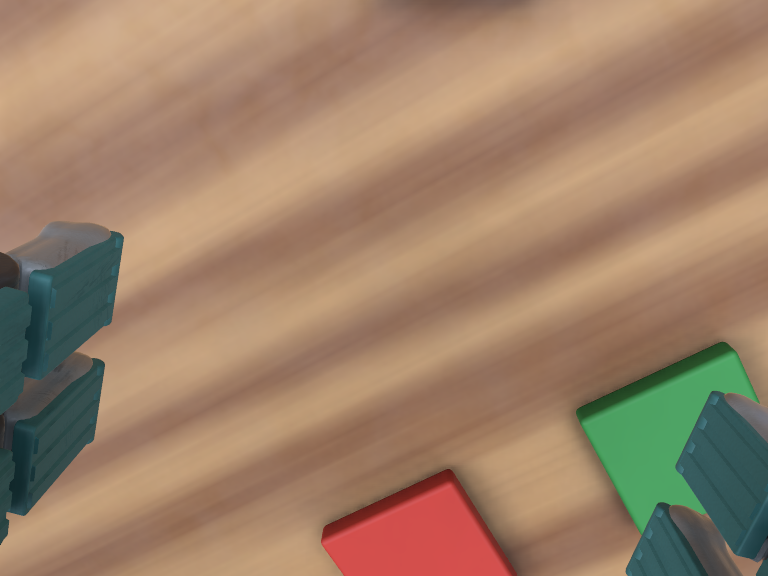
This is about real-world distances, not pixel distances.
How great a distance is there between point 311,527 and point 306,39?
0.253 meters

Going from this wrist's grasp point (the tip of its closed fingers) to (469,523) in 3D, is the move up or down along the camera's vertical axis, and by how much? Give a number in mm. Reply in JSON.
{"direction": "down", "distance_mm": 96}

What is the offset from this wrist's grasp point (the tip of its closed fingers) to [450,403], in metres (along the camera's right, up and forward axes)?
(0.032, -0.033, 0.210)

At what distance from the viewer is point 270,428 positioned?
36.5 centimetres

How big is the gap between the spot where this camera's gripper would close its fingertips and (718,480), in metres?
0.064

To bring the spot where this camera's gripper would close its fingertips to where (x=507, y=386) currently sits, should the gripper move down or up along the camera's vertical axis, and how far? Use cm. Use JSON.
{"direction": "down", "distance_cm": 2.3}

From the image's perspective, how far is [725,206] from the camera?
0.318m

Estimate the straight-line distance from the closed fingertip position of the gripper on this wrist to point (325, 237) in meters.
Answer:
0.192

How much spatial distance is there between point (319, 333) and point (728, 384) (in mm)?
197

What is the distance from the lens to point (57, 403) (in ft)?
0.415

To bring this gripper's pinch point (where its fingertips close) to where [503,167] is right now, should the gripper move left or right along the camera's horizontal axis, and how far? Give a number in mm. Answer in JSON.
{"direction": "right", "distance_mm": 52}

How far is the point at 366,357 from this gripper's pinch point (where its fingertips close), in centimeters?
20.3

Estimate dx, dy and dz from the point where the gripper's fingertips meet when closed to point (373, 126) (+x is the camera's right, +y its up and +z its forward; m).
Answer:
(-0.007, 0.098, 0.165)

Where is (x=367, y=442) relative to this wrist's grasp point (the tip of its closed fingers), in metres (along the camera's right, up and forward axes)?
(-0.011, -0.054, 0.219)

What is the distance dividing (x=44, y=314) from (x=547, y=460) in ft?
0.993

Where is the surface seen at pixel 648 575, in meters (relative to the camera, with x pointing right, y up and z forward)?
(0.056, -0.061, 0.147)

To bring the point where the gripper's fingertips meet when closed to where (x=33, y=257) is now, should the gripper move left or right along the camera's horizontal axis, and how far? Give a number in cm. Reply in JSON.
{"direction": "left", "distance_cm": 5.8}

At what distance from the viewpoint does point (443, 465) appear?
0.369 metres

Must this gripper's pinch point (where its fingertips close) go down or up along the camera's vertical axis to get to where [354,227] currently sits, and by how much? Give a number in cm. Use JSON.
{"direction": "up", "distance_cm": 5.5}

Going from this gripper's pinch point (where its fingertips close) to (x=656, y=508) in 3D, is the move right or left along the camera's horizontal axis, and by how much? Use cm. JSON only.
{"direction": "right", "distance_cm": 5.6}
